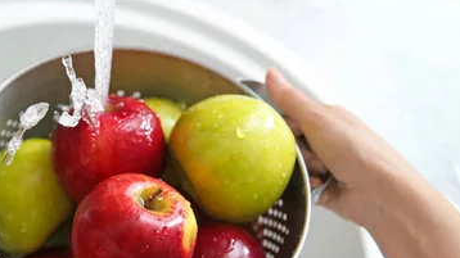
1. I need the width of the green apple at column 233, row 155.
About 80 mm
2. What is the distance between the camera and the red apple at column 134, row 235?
About 626 mm
